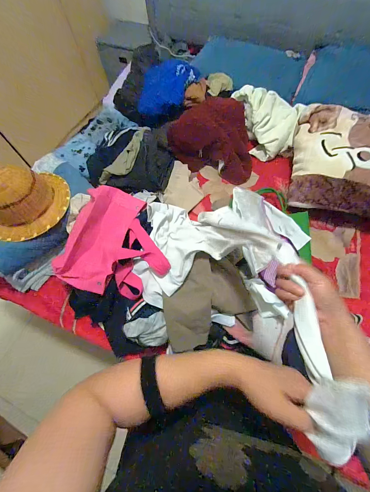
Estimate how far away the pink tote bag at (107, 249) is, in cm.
74.7
